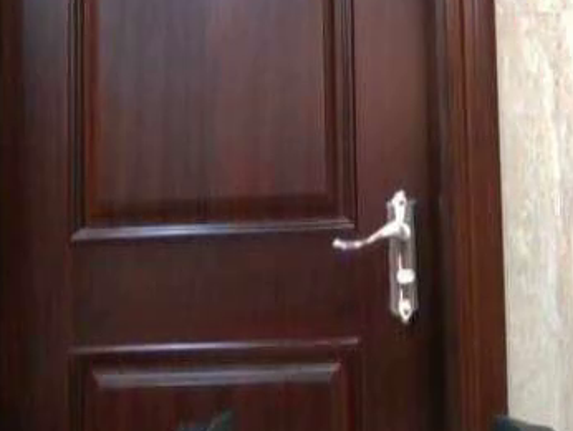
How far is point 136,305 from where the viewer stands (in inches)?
33.56

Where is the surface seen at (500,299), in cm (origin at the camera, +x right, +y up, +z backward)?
(27.7, -8.1, -67.6)

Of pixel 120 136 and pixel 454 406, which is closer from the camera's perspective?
pixel 454 406

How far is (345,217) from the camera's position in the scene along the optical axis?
82.5 centimetres

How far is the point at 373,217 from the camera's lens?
2.691 ft

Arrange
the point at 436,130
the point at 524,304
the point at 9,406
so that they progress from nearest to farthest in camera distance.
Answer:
1. the point at 524,304
2. the point at 436,130
3. the point at 9,406

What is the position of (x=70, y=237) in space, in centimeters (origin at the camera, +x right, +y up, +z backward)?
(-33.3, -2.8, -87.0)

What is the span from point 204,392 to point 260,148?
11.52 inches

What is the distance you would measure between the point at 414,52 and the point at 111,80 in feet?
1.554

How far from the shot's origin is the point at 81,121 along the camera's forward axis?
2.897 ft

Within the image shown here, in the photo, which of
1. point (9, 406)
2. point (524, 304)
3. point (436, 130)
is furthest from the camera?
point (9, 406)

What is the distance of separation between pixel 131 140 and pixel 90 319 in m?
0.217

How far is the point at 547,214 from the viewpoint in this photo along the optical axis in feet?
2.280

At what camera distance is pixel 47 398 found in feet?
2.806

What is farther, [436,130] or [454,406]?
[436,130]

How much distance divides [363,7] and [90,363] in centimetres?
58.9

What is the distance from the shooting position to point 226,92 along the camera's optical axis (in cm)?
86.5

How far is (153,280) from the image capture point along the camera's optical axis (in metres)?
0.853

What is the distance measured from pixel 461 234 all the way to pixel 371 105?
8.78 inches

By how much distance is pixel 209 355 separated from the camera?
0.834m

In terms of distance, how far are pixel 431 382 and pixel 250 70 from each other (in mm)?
450

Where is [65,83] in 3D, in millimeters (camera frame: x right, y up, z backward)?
(-344, 153, -889)
